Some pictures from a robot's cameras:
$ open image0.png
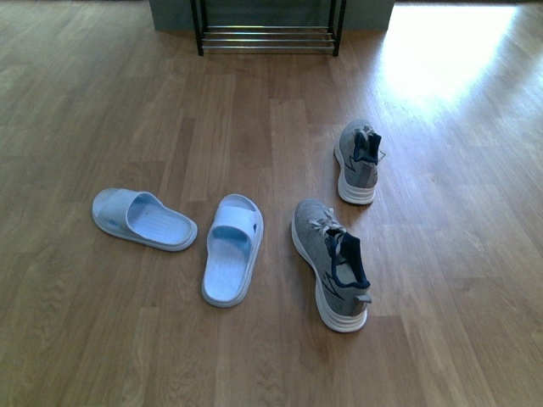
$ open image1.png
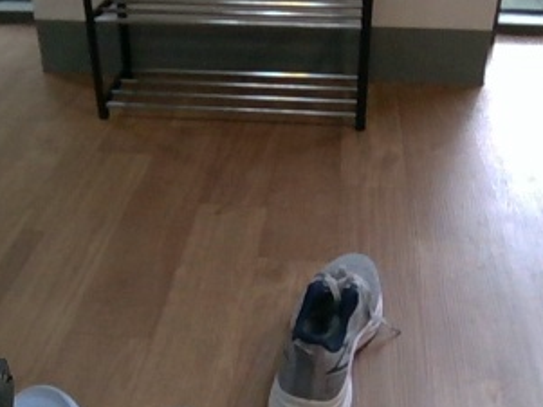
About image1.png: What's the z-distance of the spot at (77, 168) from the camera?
48.4 inches
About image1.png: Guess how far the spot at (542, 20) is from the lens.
71.4 inches
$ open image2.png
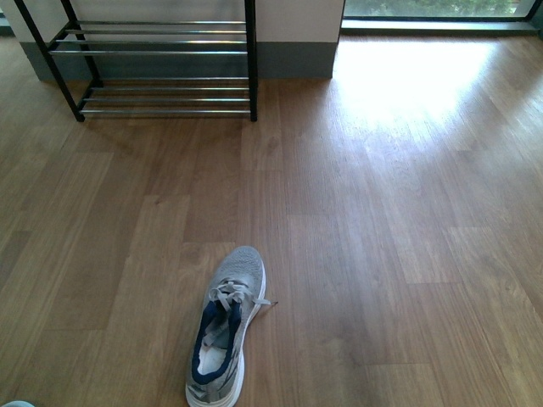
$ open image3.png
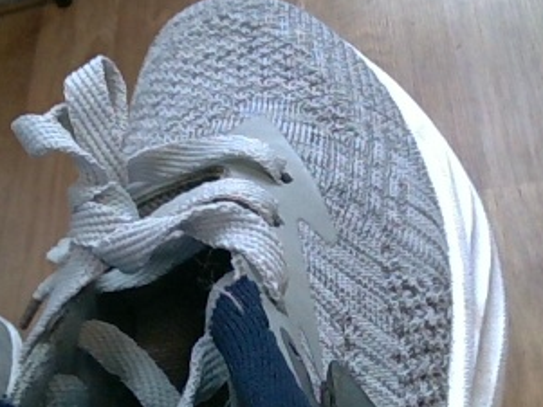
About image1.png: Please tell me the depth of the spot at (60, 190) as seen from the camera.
45.8 inches
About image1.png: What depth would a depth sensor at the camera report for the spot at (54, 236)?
41.2 inches
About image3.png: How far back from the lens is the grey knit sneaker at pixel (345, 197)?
5.8 inches
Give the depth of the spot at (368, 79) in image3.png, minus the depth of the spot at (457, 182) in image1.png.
-39.3 inches
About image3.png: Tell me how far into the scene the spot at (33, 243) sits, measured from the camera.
28.6 inches
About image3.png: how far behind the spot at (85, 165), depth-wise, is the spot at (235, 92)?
1.8 inches
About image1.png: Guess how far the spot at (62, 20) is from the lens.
60.6 inches
